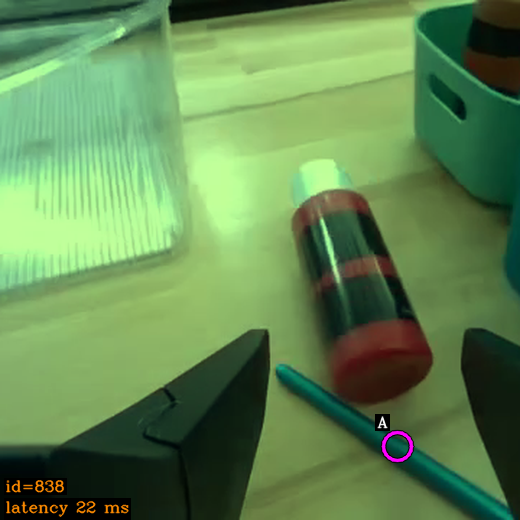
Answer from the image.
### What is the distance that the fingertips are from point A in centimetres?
5.4 centimetres.

